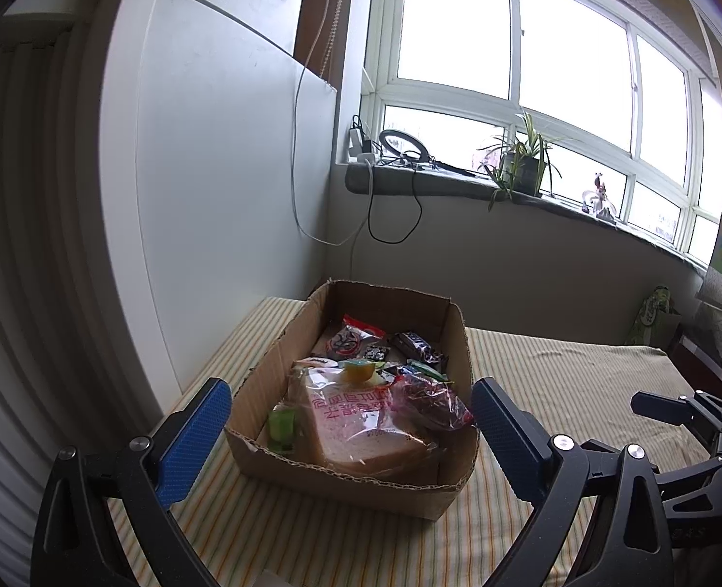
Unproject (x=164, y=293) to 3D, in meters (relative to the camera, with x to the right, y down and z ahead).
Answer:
(-0.175, -0.001, 0.225)

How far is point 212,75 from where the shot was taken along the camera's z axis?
20.4cm

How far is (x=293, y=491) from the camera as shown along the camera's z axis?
18.1 centimetres

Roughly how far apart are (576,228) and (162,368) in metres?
0.935

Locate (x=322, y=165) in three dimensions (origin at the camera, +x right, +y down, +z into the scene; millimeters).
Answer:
(-88, -296, 644)

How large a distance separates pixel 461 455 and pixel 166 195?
0.309 meters

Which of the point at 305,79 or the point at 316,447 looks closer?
the point at 316,447

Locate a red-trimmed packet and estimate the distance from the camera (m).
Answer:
[355, 339], 0.309 m

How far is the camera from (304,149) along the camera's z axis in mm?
507

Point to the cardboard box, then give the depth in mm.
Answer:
[449, 341], 332 mm

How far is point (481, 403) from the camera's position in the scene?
9.8 centimetres

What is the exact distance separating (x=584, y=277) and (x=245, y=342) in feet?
2.938

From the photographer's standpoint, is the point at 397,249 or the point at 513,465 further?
the point at 397,249

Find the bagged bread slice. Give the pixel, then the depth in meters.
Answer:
(357, 433), 0.190 meters

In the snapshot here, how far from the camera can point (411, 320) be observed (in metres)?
0.376

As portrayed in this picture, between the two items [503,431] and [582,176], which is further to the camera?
[582,176]

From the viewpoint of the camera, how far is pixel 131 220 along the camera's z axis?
0.164m

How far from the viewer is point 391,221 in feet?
2.448

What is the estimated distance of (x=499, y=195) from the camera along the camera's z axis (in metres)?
0.664

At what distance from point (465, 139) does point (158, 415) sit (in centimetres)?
153.3
